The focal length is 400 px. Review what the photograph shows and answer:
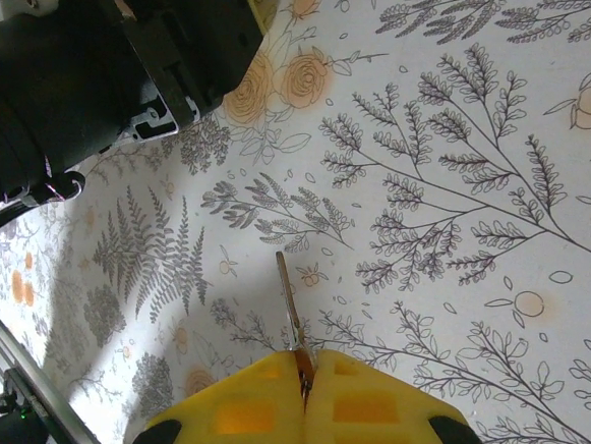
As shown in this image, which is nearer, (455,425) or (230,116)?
(455,425)

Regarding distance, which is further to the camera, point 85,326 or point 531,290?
point 85,326

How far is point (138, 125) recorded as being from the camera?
0.168 m

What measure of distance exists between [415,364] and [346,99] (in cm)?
12.0

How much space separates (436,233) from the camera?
157 millimetres

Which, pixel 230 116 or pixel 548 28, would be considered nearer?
pixel 548 28

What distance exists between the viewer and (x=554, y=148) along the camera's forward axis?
0.131 meters

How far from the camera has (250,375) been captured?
0.256 ft

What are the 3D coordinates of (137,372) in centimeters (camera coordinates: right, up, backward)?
(-12.2, -11.6, -30.6)

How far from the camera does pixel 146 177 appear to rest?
29.0 cm

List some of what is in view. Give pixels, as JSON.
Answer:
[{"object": "key", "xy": [290, 309]}]

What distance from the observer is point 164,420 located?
0.209 feet

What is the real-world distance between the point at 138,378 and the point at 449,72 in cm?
29.7

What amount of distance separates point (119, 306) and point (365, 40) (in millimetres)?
272

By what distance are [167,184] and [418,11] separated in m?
0.189

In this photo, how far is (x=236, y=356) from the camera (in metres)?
0.234

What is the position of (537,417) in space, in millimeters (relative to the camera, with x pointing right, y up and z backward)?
(84, -68, -136)

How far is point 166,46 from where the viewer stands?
0.489 feet
